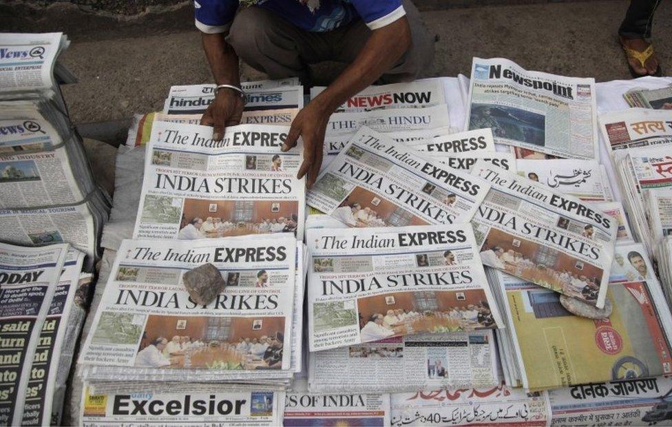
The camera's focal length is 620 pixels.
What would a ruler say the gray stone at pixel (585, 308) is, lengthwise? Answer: About 95 mm
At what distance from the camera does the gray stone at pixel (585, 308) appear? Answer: About 1129 mm
